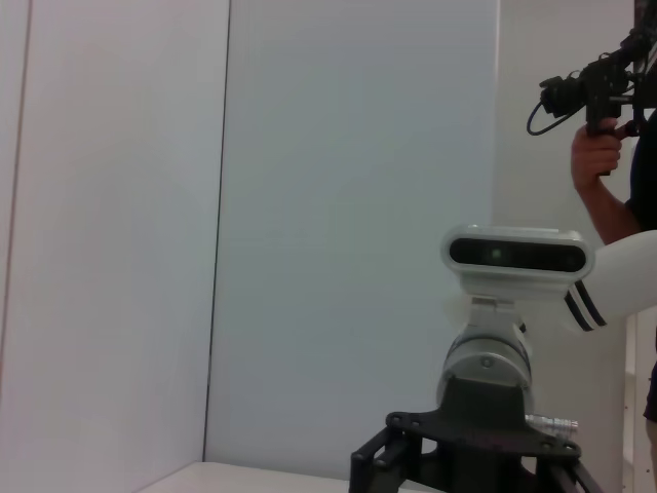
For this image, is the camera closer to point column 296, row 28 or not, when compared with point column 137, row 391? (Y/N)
N
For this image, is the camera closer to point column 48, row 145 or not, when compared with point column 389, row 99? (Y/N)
Y
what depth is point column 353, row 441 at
around 851 millimetres
